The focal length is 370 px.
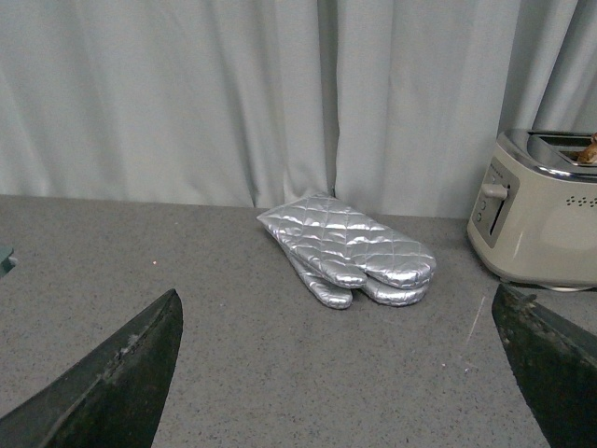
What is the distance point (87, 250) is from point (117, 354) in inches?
23.32

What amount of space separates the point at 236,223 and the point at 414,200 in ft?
1.077

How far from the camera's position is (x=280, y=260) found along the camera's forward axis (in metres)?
0.576

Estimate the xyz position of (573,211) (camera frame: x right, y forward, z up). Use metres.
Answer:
(0.337, 0.452, 0.022)

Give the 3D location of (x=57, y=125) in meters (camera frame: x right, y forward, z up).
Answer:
(-0.421, 0.645, 0.182)

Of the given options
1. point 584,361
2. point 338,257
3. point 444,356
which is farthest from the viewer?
point 338,257

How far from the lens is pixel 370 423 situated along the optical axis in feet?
1.178

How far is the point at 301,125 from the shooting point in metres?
0.615

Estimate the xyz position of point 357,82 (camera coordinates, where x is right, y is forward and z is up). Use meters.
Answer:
(0.090, 0.562, 0.222)

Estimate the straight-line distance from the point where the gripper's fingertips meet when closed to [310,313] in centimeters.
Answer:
39.4

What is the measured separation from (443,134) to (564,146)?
0.554 feet

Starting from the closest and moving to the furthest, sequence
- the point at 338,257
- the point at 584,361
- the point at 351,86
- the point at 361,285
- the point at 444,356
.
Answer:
the point at 584,361 → the point at 444,356 → the point at 361,285 → the point at 338,257 → the point at 351,86

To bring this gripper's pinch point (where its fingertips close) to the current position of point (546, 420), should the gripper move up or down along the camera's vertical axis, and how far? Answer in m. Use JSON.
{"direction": "down", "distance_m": 0.023}

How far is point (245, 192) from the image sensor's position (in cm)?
70.0

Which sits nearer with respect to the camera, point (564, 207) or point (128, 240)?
point (564, 207)

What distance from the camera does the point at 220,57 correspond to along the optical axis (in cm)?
57.5

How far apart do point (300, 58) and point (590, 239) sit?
0.462 m

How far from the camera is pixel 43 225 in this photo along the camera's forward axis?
25.20 inches

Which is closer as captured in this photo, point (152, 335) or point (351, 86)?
point (152, 335)

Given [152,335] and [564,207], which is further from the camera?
[564,207]

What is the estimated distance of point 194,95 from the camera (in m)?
0.604

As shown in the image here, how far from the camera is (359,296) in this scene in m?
0.516

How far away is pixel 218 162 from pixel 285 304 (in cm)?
30.7

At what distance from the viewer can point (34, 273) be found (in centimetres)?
53.5

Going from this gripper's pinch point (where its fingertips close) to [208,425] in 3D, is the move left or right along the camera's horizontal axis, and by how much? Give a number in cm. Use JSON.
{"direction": "left", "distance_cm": 9.6}

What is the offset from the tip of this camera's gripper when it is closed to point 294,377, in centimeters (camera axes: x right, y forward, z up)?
(-1.4, 30.0, -14.1)

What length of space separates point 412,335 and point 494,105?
1.230 ft
